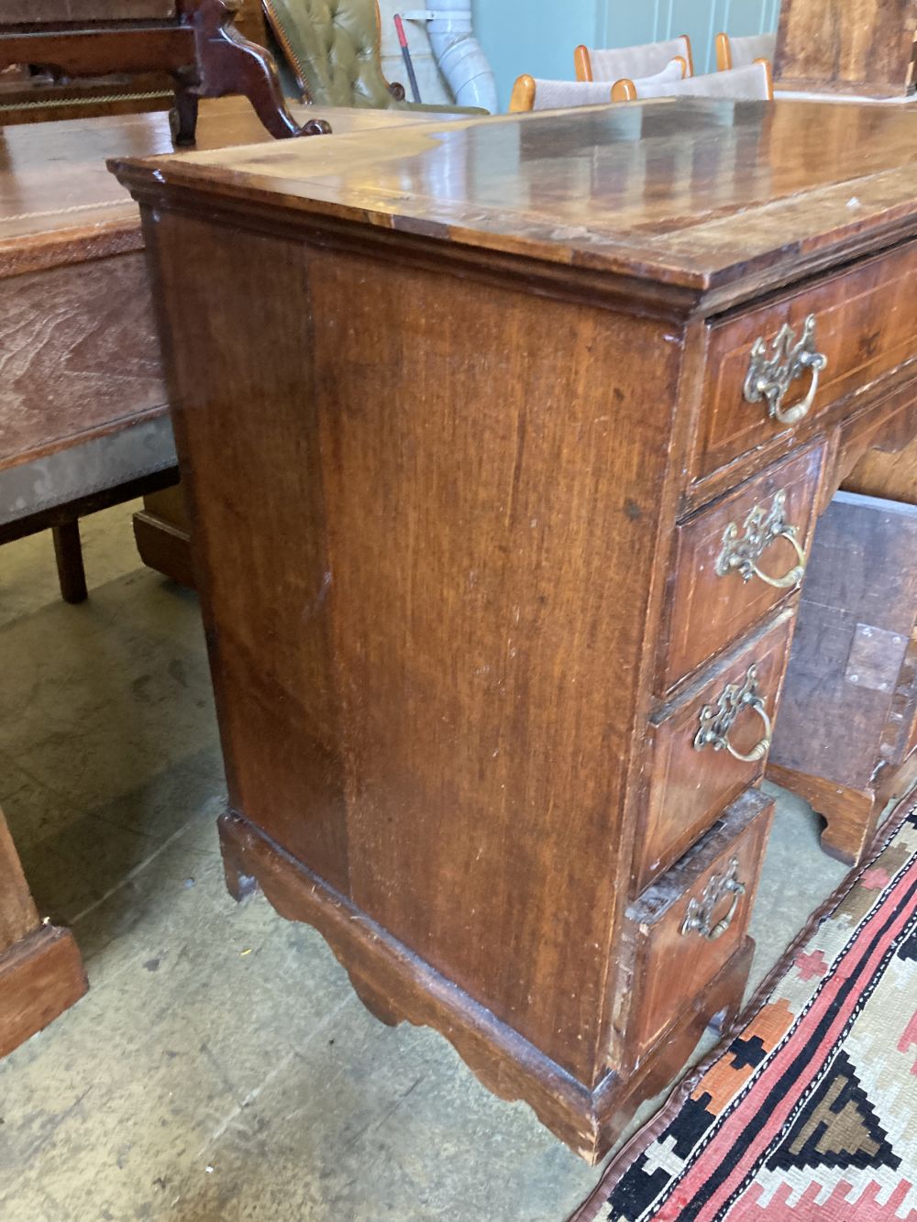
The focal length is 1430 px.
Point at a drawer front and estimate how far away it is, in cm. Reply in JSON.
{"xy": [710, 748], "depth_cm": 109.5}
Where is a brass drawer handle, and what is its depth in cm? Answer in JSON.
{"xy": [785, 371], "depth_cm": 97.2}
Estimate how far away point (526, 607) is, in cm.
103.7
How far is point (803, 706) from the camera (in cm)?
146.3
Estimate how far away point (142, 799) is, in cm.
160.8
